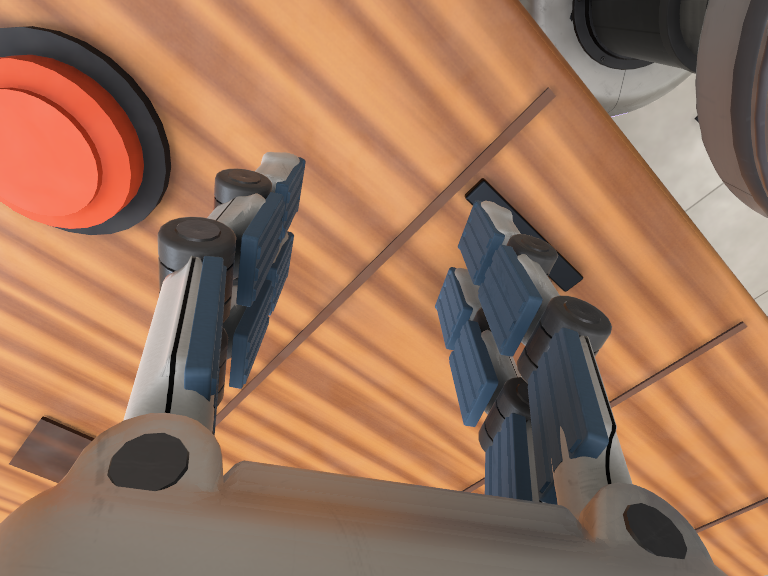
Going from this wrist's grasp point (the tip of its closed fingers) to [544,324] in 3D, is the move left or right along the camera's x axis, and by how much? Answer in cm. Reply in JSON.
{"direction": "right", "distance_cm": 4.0}

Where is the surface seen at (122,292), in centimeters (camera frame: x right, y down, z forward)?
(-22.8, 0.4, 38.6)

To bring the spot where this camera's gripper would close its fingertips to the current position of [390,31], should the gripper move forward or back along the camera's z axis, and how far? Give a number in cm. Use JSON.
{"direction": "forward", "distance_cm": 13.3}

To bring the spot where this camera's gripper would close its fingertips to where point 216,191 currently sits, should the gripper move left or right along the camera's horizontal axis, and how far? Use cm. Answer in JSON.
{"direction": "left", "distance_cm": 4.2}

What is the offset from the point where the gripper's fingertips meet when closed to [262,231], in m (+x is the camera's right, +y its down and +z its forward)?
(-0.025, -0.005, -0.049)

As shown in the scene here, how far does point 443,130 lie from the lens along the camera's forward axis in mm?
316

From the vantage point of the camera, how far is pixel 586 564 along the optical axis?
0.161ft

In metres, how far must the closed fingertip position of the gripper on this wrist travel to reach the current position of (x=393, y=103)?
0.197

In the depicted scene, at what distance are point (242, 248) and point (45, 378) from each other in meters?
0.469

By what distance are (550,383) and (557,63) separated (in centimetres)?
27.5

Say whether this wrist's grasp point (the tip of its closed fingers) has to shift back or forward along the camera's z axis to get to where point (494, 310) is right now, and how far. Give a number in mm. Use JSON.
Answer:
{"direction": "back", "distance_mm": 26}

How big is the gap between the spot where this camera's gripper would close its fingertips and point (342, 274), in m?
0.233

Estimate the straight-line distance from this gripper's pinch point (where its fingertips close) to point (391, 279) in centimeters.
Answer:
23.4

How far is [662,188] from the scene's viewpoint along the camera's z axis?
34.4 centimetres

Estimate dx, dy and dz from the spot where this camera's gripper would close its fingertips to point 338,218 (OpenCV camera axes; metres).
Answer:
(-0.034, -0.047, 0.202)

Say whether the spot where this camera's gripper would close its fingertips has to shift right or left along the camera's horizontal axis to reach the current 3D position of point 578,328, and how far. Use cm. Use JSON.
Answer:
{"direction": "right", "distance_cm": 4.5}

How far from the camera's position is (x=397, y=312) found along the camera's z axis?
0.402 m

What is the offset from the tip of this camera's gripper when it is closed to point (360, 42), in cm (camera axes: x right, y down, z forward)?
(-1.3, -15.0, 13.6)

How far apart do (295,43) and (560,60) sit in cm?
17.5

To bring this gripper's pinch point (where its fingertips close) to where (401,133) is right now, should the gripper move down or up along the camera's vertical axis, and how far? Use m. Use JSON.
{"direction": "up", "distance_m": 0.102}
